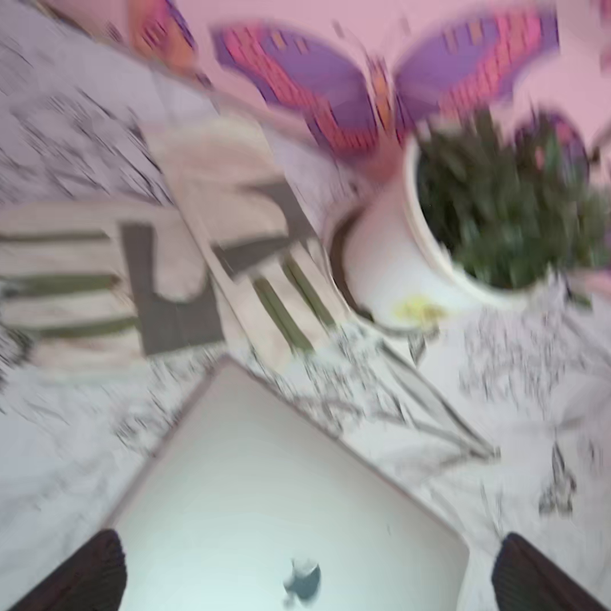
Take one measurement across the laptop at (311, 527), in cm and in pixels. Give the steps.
Real size ~ 31.5 cm
Endpoints: (108, 522), (453, 531)
Apparent size = sqrt((453 - 108)**2 + (531 - 522)**2) = 345 px
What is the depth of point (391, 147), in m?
0.460
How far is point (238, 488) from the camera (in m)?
0.320
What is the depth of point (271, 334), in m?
0.356
